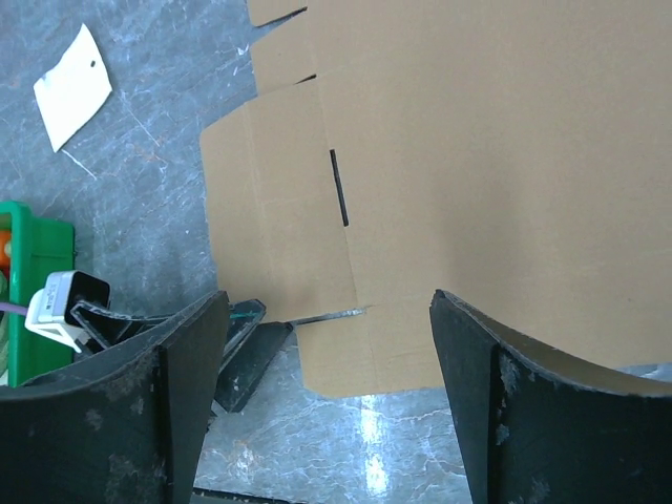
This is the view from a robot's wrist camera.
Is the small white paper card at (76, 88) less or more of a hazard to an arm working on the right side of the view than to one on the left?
Less
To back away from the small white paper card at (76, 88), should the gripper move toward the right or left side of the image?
Right
